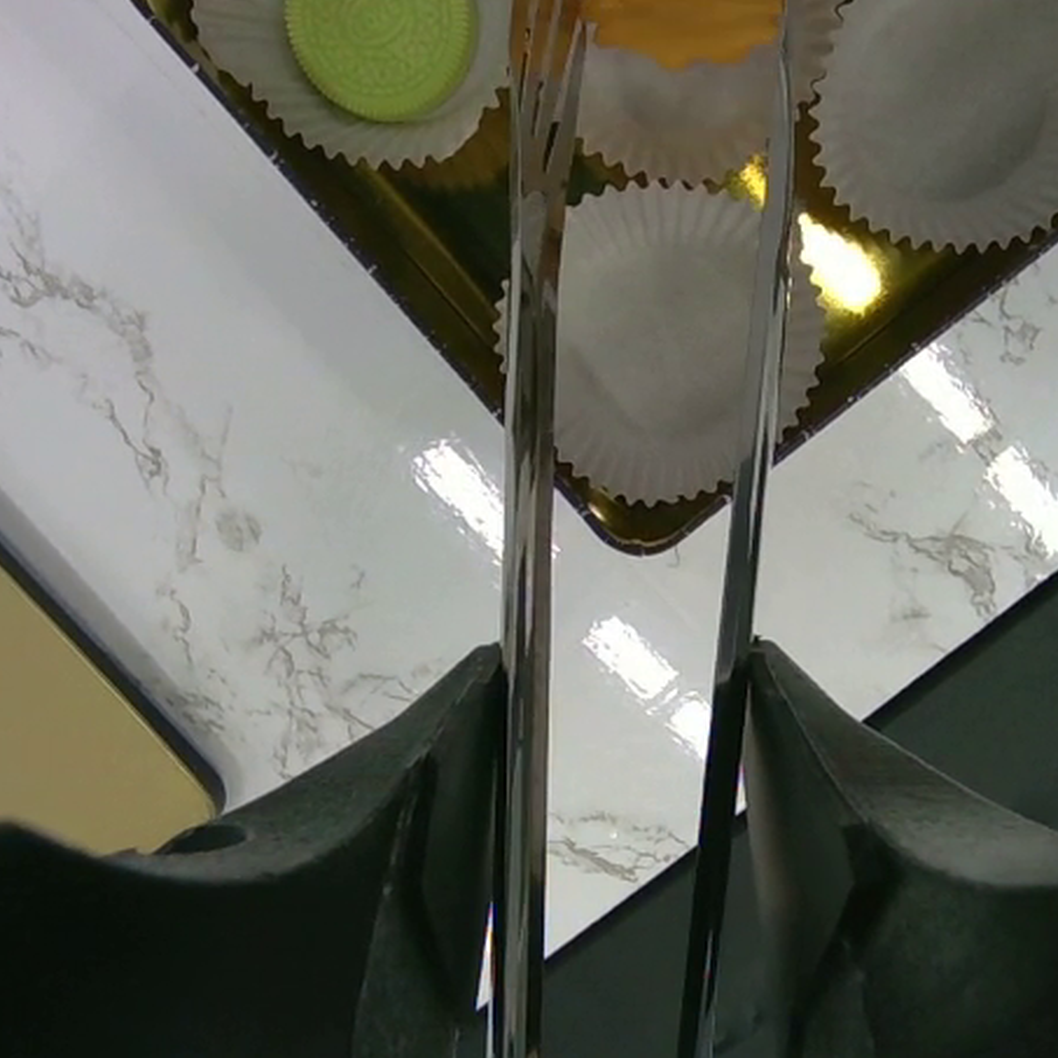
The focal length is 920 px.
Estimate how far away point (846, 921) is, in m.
0.08
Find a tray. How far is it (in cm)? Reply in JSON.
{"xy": [435, 244], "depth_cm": 22.4}
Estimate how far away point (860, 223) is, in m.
0.21
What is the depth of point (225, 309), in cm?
25.0
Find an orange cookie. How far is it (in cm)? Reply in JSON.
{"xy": [678, 29], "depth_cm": 20.1}
